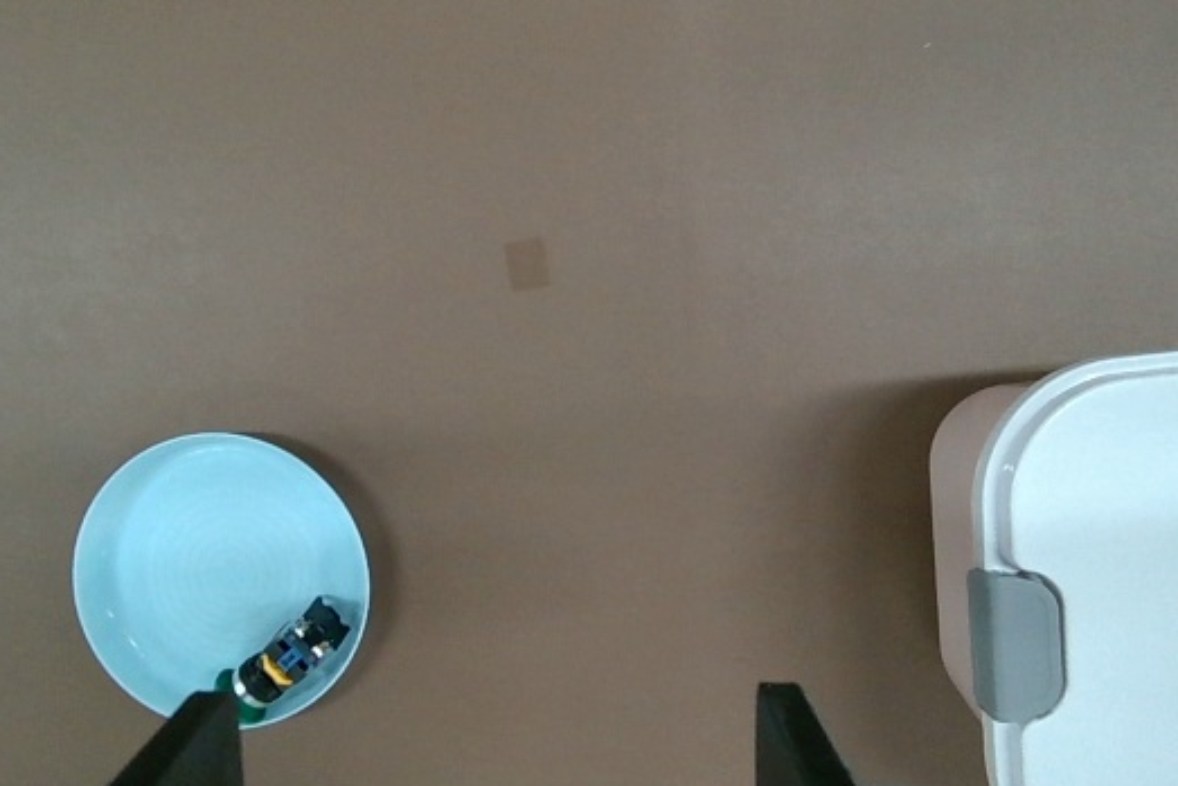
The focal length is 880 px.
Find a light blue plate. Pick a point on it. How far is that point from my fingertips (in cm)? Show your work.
Where the fingertips would meet: at (504, 702), depth ≈ 16.4 cm
Light blue plate: at (215, 532), depth ≈ 54.1 cm
Forward = object depth - fingertip depth = 54.1 - 16.4 = 37.7 cm
Right of the fingertips ≈ -20.3 cm
Down from the fingertips ≈ 3.7 cm
Straight-line distance = sqrt(forward^2 + right^2 + down^2) = sqrt(37.7^2 + (-20.3)^2 + 3.7^2) = 43.0 cm
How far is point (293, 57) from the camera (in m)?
0.523
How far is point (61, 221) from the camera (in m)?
0.538
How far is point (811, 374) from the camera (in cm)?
51.7
